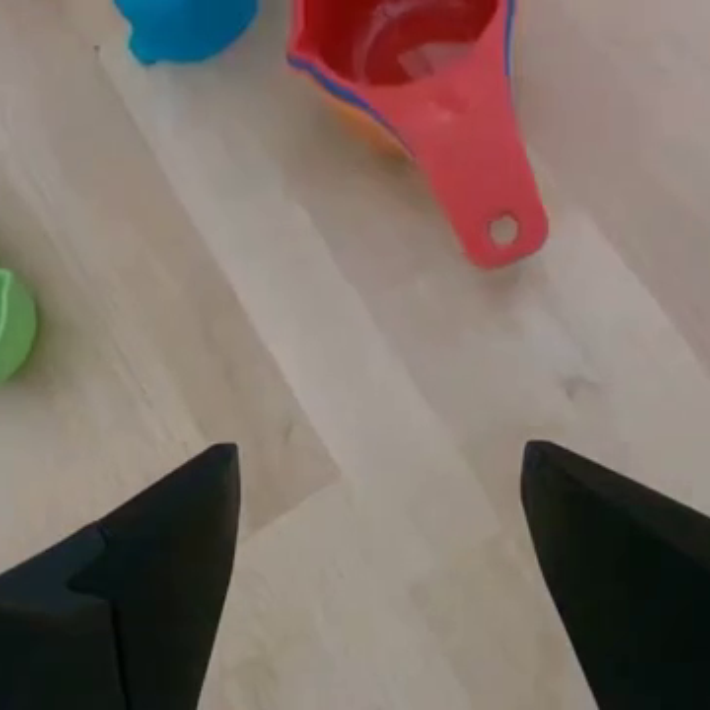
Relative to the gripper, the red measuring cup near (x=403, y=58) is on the right.
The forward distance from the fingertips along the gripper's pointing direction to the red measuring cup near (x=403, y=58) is 0.205 m.
